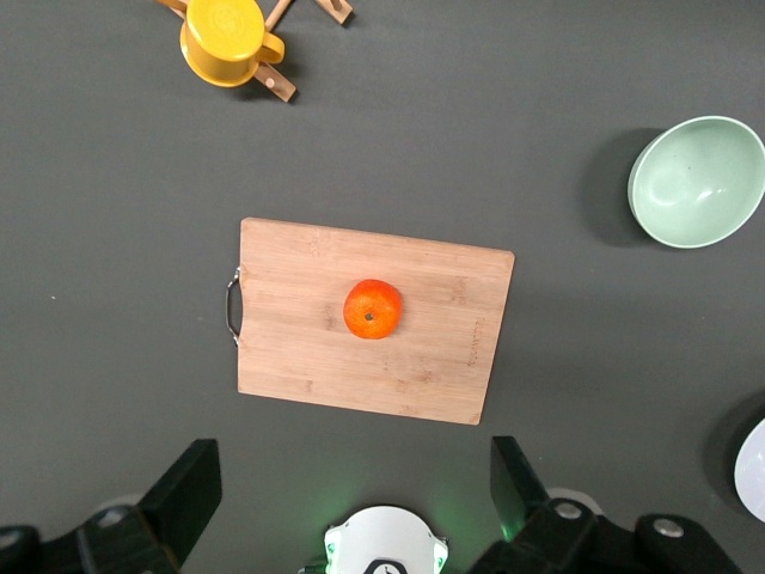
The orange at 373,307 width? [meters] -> Around 0.065m across.
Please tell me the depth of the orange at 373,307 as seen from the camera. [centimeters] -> The depth is 51.8cm.
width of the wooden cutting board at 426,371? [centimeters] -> I'd say 32.4cm.
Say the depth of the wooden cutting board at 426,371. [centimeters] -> Somewhere near 60.2cm.
